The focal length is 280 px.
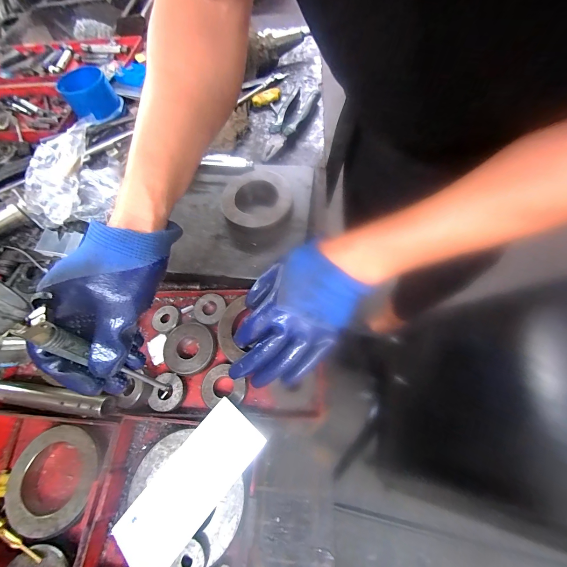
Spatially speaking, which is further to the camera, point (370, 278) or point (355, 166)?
point (355, 166)

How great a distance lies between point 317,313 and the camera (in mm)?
274

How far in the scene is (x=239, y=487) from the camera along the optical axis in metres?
0.264

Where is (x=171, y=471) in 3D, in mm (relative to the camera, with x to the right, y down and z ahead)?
(-109, 184, 276)

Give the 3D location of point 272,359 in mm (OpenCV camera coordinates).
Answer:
(-11, 79, 293)

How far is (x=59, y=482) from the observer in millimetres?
300

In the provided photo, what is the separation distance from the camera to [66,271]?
202 millimetres

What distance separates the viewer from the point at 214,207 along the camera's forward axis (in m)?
0.413

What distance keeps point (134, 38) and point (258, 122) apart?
428 mm

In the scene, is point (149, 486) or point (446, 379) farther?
point (446, 379)

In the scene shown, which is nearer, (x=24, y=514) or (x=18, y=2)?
(x=24, y=514)

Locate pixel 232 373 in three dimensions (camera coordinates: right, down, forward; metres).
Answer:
(-0.056, 0.099, 0.310)

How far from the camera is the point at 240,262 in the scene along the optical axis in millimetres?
369

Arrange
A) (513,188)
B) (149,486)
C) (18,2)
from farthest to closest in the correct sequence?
(18,2), (149,486), (513,188)

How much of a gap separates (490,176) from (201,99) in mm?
260

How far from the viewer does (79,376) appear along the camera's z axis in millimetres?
219

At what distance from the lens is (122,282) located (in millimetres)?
208

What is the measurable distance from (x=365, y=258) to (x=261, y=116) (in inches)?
16.22

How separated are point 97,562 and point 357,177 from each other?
56.7cm

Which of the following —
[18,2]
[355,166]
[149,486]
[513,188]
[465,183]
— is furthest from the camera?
[18,2]

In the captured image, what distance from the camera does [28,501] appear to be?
0.288 m

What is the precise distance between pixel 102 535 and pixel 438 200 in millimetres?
445

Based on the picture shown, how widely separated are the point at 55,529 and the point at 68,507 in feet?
0.063
